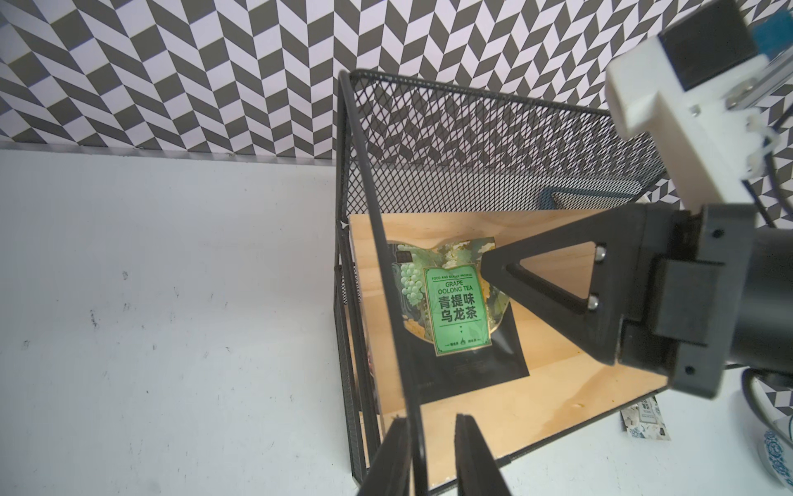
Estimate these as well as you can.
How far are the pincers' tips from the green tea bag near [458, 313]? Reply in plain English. The distance from the fingertips to the green tea bag near [458, 313] is 8.6 centimetres.
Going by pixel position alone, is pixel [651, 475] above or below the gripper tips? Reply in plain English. Pixel [651, 475] appears below the gripper tips in the picture.
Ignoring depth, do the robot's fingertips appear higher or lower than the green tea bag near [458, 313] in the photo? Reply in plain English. In the photo, the robot's fingertips appear lower than the green tea bag near [458, 313].
